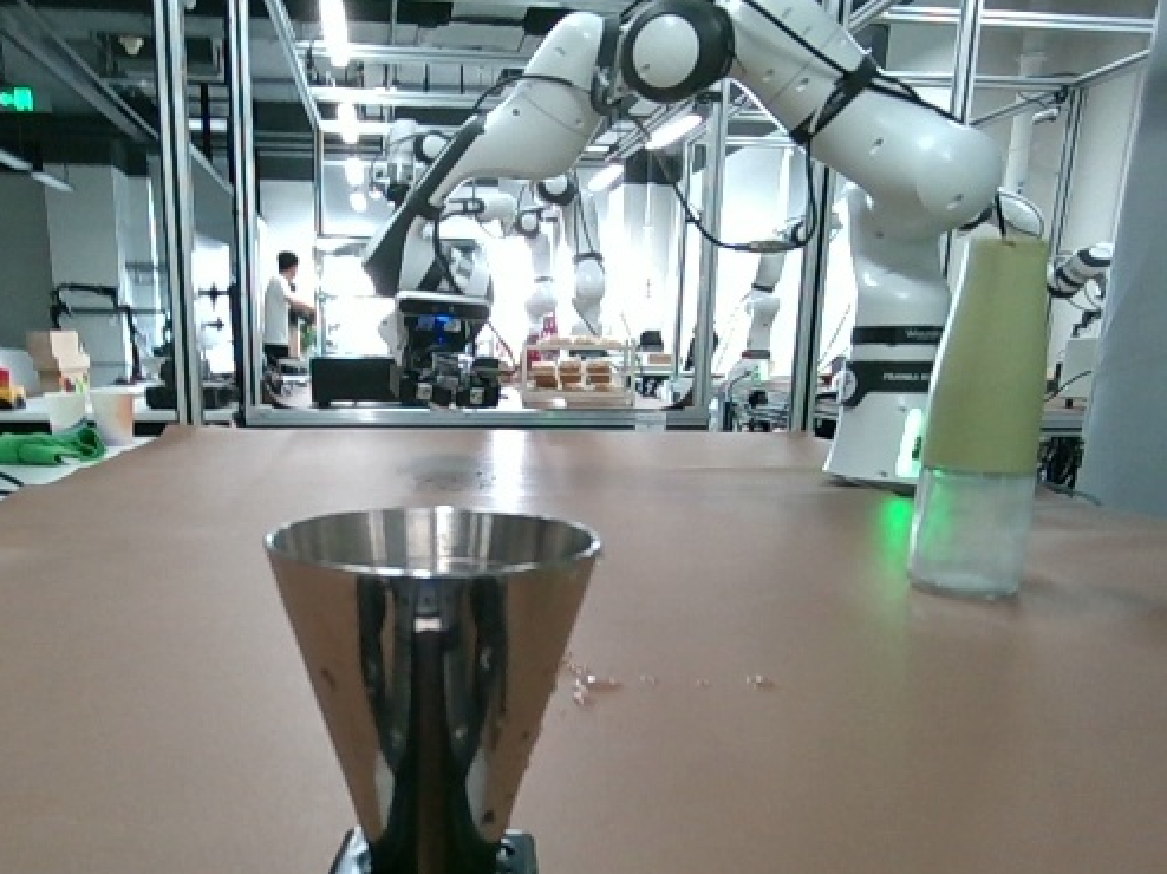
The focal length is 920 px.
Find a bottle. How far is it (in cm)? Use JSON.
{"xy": [976, 487], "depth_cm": 60.0}
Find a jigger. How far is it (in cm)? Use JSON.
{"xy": [431, 617], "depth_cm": 11.4}
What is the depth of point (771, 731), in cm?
39.9
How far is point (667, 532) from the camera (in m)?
0.818
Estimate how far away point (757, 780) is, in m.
0.353
